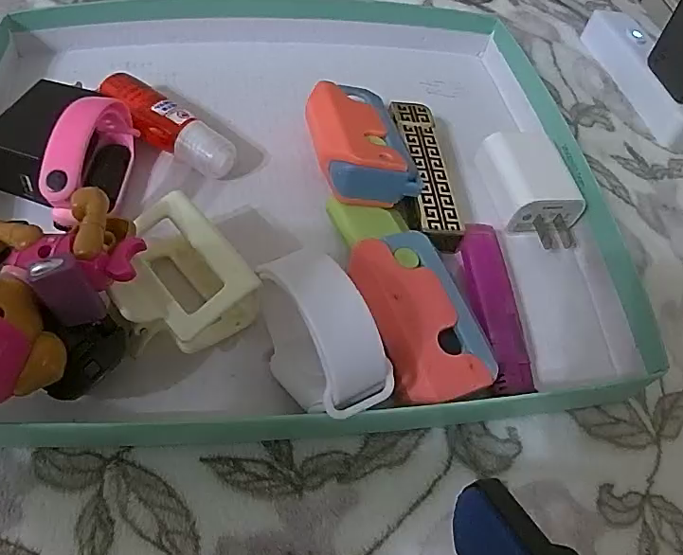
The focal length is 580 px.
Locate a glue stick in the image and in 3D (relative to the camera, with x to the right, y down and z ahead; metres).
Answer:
[170,121], at (-0.072, -0.069, 0.240)

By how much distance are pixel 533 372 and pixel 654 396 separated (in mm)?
72

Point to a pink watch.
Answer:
(84,150)

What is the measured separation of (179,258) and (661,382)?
0.228 metres

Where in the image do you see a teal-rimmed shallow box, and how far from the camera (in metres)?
(274, 429), 0.184 metres

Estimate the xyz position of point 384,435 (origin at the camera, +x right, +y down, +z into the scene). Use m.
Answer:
(0.017, 0.057, 0.210)

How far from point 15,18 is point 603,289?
0.331 m

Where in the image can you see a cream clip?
(193, 287)

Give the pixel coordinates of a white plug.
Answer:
(534,192)

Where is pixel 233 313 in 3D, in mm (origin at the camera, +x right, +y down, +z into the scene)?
(-38, 13, 203)

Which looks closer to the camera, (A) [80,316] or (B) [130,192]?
(A) [80,316]

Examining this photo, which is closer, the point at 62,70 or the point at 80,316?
the point at 80,316

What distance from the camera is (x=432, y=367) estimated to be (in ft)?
0.661

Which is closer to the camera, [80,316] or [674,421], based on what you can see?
[80,316]

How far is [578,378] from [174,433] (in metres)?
0.169

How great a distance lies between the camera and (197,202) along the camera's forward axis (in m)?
0.244

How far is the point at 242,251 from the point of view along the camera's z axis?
23.5 cm

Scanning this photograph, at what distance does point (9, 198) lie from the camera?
0.228 meters

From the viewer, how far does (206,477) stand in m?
0.188

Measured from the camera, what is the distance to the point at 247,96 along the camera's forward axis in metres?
0.285

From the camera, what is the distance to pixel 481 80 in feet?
1.093

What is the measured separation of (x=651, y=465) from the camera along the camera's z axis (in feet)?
0.742

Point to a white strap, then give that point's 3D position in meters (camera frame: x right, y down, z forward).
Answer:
(326, 344), at (-0.004, 0.019, 0.169)
